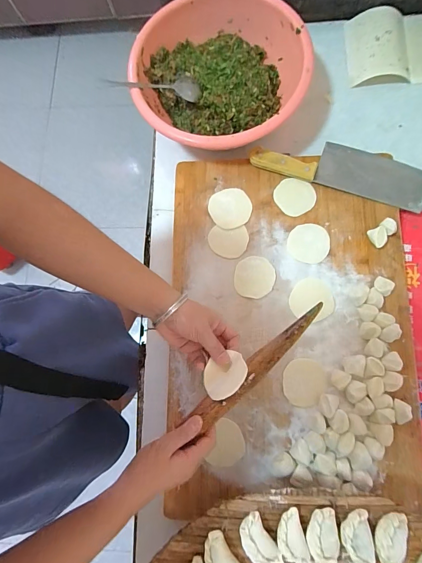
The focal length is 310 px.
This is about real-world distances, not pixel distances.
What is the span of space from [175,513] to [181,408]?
14.4 centimetres

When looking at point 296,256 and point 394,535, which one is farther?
point 296,256

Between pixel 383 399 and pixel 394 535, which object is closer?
pixel 394 535

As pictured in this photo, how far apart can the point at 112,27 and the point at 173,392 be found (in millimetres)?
1730

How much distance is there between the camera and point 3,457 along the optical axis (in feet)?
1.117

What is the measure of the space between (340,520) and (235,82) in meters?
0.642

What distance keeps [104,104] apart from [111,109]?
4.1 cm

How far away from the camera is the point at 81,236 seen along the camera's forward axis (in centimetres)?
35.3

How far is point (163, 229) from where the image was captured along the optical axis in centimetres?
57.8

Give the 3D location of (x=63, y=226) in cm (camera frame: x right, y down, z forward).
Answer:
(-15.9, -5.9, 34.3)

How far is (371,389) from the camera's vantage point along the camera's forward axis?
448 millimetres

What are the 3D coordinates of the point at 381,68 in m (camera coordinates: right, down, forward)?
(0.307, -0.382, 0.569)

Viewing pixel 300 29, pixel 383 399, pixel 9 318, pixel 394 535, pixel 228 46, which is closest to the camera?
pixel 394 535

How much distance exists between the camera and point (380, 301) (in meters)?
0.461

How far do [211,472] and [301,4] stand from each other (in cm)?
81.5

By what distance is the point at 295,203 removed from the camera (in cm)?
51.9

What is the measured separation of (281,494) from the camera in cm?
35.6

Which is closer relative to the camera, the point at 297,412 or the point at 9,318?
the point at 9,318

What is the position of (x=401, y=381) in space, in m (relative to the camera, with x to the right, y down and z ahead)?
(0.272, 0.143, 0.441)

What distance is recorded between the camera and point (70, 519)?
0.324 meters

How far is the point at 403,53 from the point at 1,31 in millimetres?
1859

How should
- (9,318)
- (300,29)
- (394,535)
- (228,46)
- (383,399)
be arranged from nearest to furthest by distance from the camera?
(394,535) → (9,318) → (383,399) → (300,29) → (228,46)

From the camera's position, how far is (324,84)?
56.0cm
